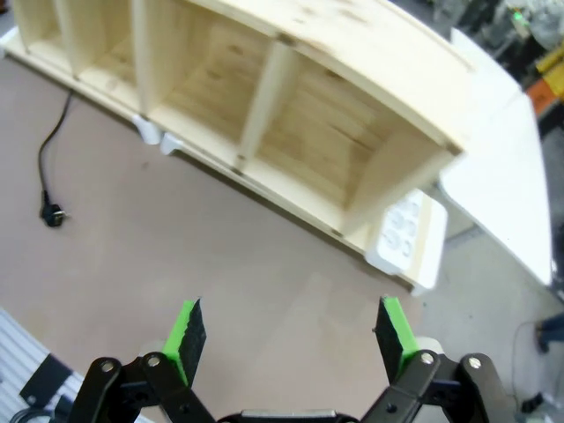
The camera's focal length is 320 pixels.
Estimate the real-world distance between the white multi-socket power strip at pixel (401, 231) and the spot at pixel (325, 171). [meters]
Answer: 0.169 m
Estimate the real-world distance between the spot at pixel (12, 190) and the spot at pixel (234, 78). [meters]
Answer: 0.469 m
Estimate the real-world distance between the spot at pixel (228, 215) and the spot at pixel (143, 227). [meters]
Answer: 0.146 m
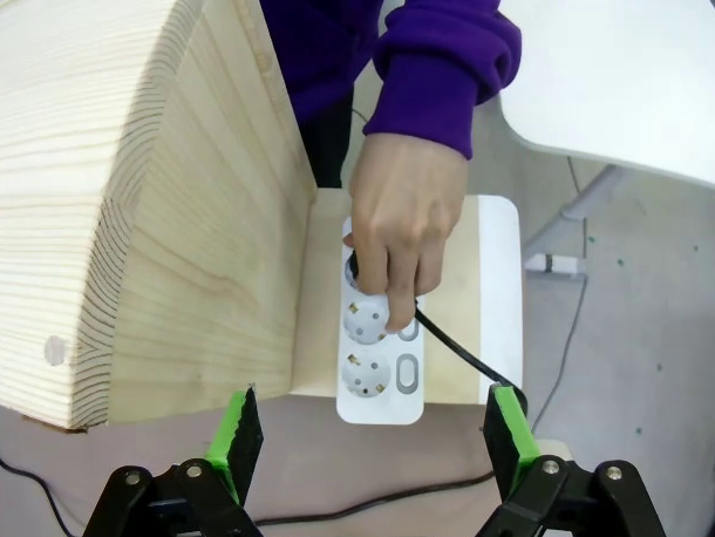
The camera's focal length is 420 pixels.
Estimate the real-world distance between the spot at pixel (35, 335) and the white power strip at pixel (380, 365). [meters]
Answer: 0.266 m
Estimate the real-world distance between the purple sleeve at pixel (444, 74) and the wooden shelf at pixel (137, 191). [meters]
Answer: 0.219 m
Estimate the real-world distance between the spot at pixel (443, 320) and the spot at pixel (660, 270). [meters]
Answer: 1.399 m
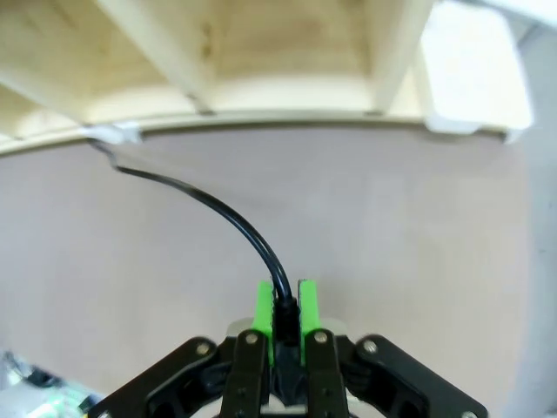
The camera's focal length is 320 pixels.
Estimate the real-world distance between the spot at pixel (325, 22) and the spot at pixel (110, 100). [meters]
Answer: 0.294 m
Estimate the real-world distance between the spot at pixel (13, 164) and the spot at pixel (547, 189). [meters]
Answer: 0.945 m
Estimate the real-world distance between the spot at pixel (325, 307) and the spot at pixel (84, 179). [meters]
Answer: 0.407 m
